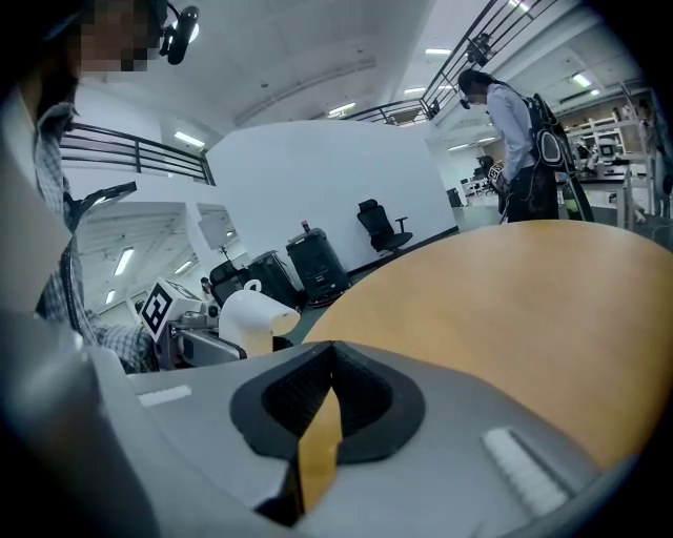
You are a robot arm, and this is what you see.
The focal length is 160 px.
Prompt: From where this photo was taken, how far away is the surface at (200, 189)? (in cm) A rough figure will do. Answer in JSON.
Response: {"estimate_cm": 210}

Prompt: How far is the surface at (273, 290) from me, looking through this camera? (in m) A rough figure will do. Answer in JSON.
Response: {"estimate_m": 2.23}

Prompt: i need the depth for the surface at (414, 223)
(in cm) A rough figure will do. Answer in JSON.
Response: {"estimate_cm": 261}

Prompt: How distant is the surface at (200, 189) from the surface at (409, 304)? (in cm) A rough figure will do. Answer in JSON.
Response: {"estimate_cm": 337}

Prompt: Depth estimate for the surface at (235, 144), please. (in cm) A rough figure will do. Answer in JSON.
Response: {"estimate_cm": 227}

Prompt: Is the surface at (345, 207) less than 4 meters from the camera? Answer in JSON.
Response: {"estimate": true}

